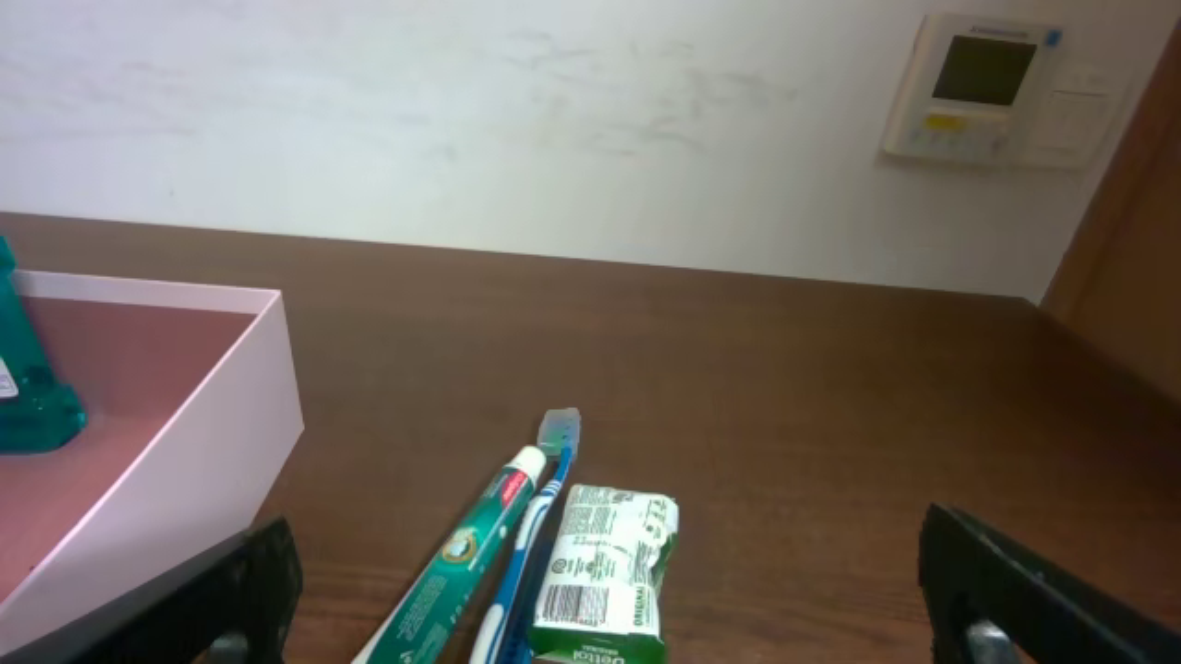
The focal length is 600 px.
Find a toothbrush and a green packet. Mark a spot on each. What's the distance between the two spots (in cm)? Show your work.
Toothbrush: at (560, 430), depth ≈ 36.0 cm
Green packet: at (596, 615), depth ≈ 23.6 cm
Difference across the image ≈ 5.6 cm
Depth difference = 36.0 - 23.6 = 12.4 cm
Straight-line distance = √(difference across the image² + depth difference²) = √(5.6² + 12.4²) = 13.6 cm
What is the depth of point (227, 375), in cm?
26.1
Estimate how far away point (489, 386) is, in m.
0.419
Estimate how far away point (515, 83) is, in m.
0.541
